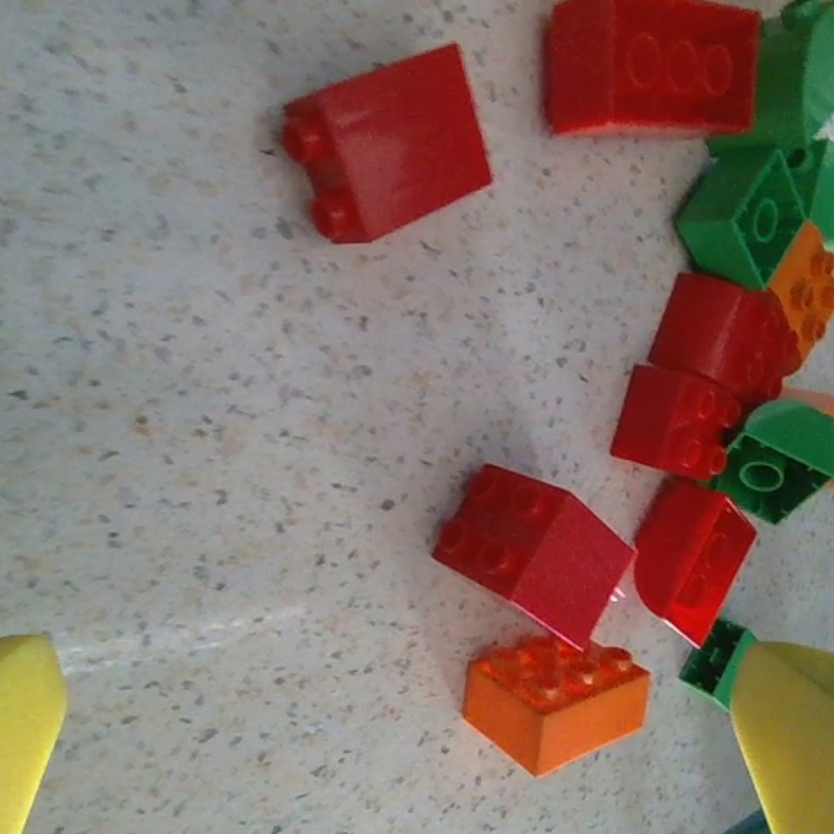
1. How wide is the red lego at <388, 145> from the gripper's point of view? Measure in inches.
1.6 in, roughly.
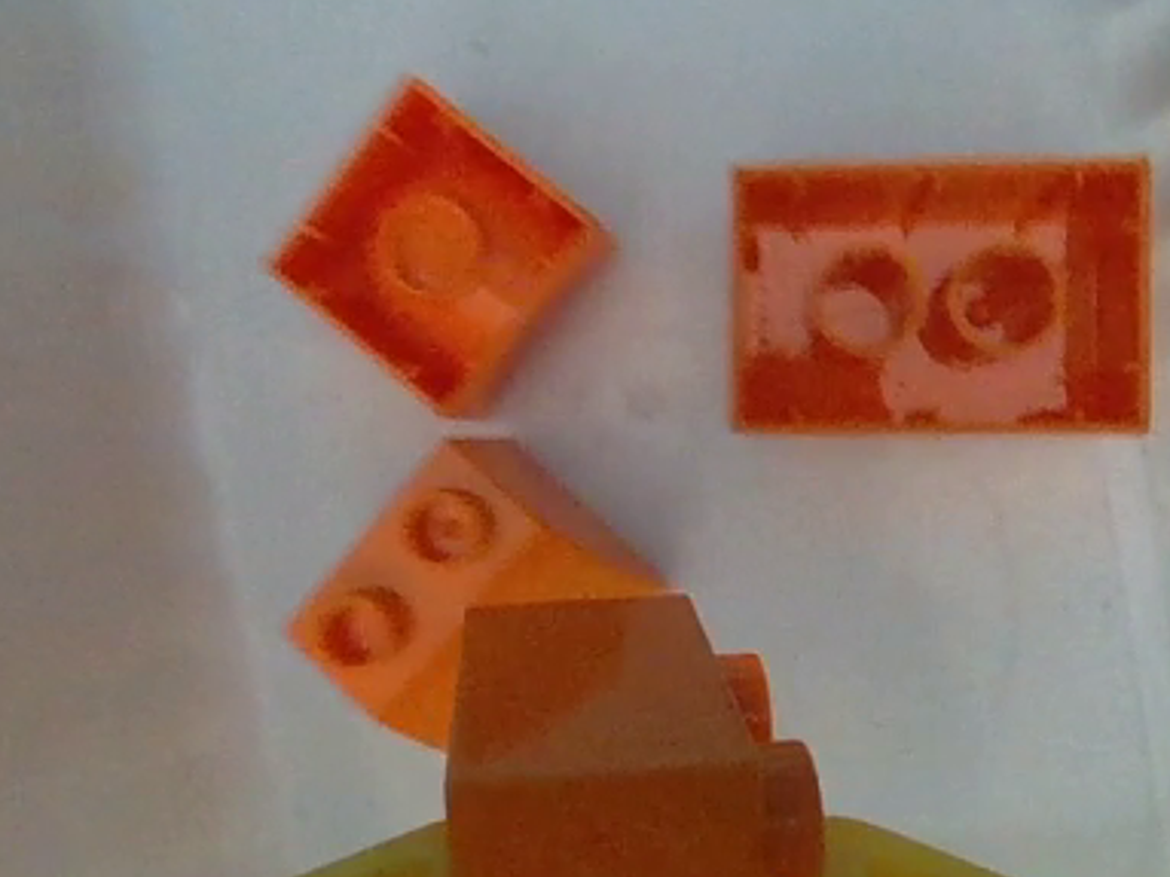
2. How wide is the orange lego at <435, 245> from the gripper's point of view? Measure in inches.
1.3 in, roughly.
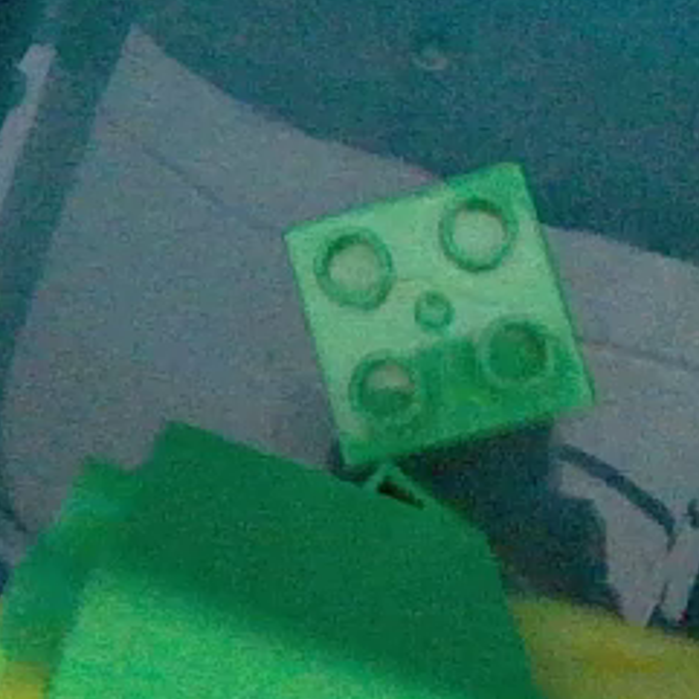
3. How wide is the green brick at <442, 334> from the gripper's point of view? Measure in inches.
1.2 in, roughly.
